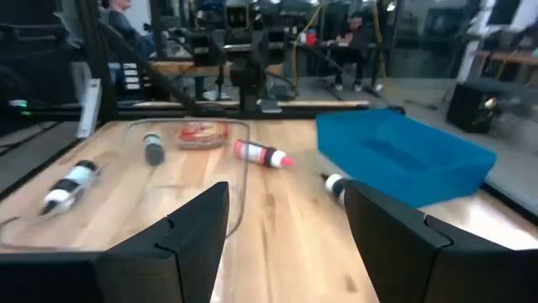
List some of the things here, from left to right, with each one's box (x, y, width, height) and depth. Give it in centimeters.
black and white bottle: [40, 160, 58, 55], 35.2 cm
red food package: [178, 121, 51, 28], 60.0 cm
white bottle with red cap: [235, 140, 60, 28], 48.1 cm
blue plastic bin: [316, 109, 180, 99], 51.4 cm
black and white bottle: [321, 174, 27, 33], 39.6 cm

